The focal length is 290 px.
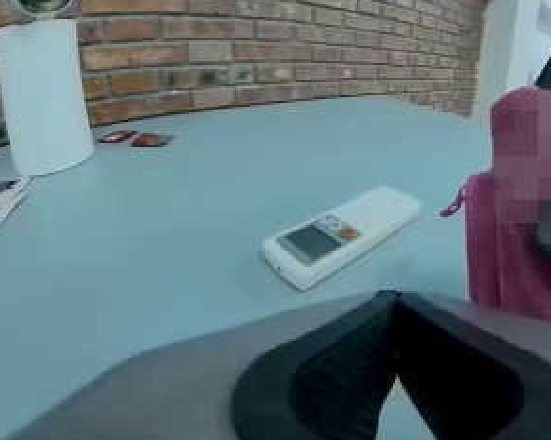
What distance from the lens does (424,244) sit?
24.3 cm

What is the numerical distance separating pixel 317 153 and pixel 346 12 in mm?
626

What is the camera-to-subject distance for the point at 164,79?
0.655m

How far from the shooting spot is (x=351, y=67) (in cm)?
85.3

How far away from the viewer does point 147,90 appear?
25.63 inches

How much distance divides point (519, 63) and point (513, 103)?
1765 mm

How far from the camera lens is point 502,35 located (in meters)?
0.982

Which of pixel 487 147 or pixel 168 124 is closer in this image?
pixel 487 147

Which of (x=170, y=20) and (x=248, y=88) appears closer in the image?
(x=170, y=20)

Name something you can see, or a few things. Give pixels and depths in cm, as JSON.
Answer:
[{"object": "cloth", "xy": [529, 227], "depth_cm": 8.1}, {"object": "white remote control", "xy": [342, 235], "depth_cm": 24.8}]

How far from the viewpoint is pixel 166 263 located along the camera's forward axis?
0.265m

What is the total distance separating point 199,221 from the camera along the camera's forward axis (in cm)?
31.5

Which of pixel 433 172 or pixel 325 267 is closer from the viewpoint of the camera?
pixel 325 267

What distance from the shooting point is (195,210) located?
334 mm

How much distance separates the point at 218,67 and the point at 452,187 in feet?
2.062

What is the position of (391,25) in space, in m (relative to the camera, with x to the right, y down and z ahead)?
(0.376, -0.704, 0.831)

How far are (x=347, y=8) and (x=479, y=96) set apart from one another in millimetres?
1072

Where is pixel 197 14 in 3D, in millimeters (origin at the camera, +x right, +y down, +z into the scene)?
(-220, -460, 606)
